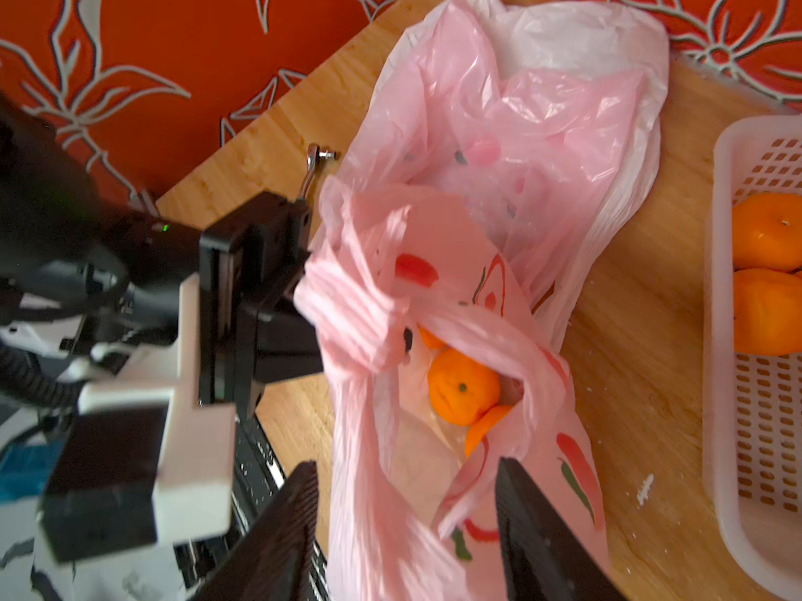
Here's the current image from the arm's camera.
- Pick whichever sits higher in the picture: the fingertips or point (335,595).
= The fingertips.
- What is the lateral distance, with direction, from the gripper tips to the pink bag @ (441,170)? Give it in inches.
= 1.7 right
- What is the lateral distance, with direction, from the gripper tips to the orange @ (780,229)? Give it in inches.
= 13.4 right
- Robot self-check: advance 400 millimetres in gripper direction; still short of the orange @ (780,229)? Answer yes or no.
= No.
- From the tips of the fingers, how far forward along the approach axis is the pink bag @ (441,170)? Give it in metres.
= 0.439
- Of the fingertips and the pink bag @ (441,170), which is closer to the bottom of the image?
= The fingertips.
